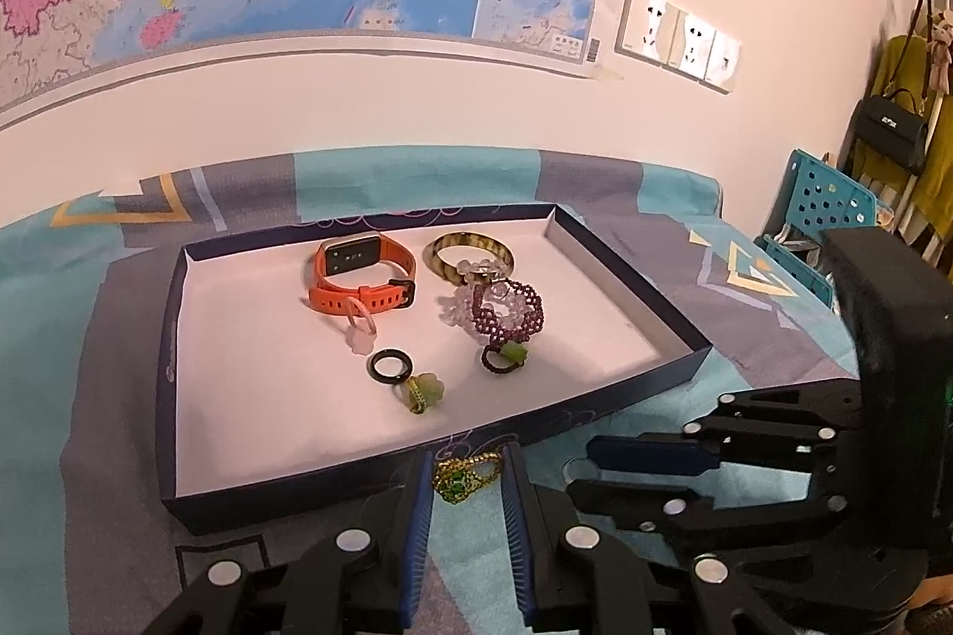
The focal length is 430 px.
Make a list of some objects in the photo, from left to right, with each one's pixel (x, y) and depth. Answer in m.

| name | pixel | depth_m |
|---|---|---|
| shallow white box | [265, 409] | 0.190 |
| orange fitness band | [333, 258] | 0.264 |
| pink hair tie | [362, 333] | 0.225 |
| purple beaded bracelet | [487, 322] | 0.244 |
| white wall socket | [690, 51] | 0.396 |
| white wall socket | [724, 55] | 0.414 |

